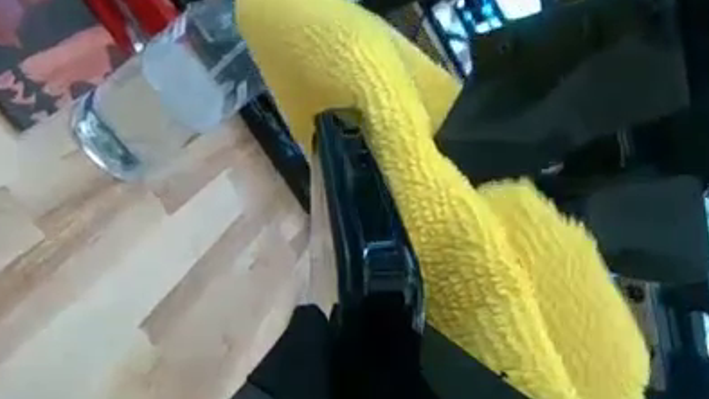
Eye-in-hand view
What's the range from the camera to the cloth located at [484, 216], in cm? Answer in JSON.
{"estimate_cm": 11.6}
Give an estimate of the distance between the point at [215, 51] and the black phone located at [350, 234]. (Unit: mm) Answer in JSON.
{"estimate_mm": 386}
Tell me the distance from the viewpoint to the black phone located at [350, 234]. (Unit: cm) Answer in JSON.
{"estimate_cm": 8.6}
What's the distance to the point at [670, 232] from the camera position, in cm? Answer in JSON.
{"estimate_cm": 16.0}
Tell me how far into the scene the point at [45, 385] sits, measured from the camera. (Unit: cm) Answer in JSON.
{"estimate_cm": 34.2}
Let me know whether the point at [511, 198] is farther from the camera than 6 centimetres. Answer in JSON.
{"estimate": true}
